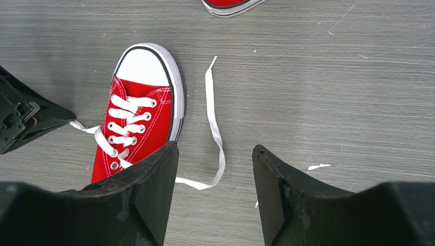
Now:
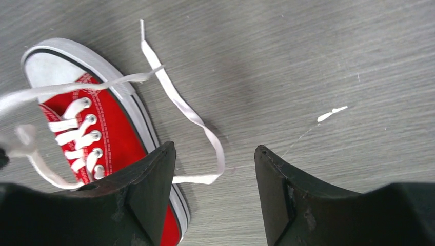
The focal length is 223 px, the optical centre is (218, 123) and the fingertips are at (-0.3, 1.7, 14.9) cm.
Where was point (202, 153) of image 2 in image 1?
[212, 166]
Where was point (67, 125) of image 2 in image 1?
[127, 106]
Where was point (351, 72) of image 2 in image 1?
[338, 142]
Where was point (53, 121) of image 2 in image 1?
[119, 96]
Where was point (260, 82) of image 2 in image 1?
[277, 127]
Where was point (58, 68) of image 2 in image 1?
[151, 67]
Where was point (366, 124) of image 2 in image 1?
[339, 182]
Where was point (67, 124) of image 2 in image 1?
[128, 106]
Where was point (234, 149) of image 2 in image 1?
[240, 172]
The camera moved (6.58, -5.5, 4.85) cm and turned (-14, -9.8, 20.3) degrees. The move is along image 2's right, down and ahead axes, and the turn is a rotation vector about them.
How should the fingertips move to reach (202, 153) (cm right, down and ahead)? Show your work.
Same point in image 1: (212, 166)
Lens distortion: small
Without the rotation = (212, 166) rotated by (14, 9.8, -20.3) degrees = (255, 105)
Parallax in x = 255 - 202 = 53 px
Pixels from centre = 255 - 218 = 37 px
Depth = (focal length * move right - pixels from centre * move ahead) / parallax = (223 * 6.58 - 37 * 4.85) / 53 = (1467.34 - 179.45) / 53 = 1287.89 / 53 = 24.3 cm
Right of the camera = (x - centre x) * depth / focal length = (202 - 218) * 24.3 / 223 = -1.7 cm
Down from the camera = (y - centre y) * depth / focal length = (153 - 123) * 24.3 / 223 = 3.3 cm
Offset = (right, down, depth) - fingertips = (-1.7, 3.3, 24.3) - (-0.3, 1.7, 14.9) = (-1.4, 1.6, 9.4) cm
Between the fingers? no
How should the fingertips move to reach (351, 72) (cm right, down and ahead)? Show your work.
Same point in image 1: (338, 142)
Lens distortion: small
Without the rotation = (338, 142) rotated by (14, 9.8, -20.3) degrees = (386, 30)
Parallax in y = 30 - 72 = -42 px
Pixels from centre = 30 - 123 = -93 px
Depth = (focal length * move down - pixels from centre * move ahead) / parallax = (223 * (-5.5) - (-93) * 4.85) / (-42) = (-1226.5 - (-451.05)) / (-42) = -775.45 / (-42) = 18.5 cm
Right of the camera = (x - centre x) * depth / focal length = (351 - 218) * 18.5 / 223 = 11.0 cm
Down from the camera = (y - centre y) * depth / focal length = (72 - 123) * 18.5 / 223 = -4.2 cm
Offset = (right, down, depth) - fingertips = (11.0, -4.2, 18.5) - (-0.3, 1.7, 14.9) = (11.3, -5.9, 3.6) cm
Between the fingers? no
